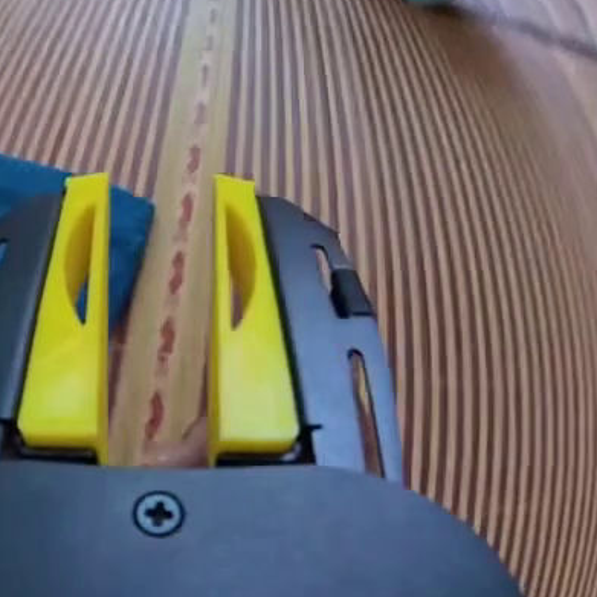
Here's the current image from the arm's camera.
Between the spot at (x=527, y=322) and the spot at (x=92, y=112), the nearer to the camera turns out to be the spot at (x=92, y=112).
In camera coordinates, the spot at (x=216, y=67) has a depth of 471 mm.
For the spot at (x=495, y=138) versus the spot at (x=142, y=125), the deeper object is the spot at (x=495, y=138).
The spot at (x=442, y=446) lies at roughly 410 mm from the camera.
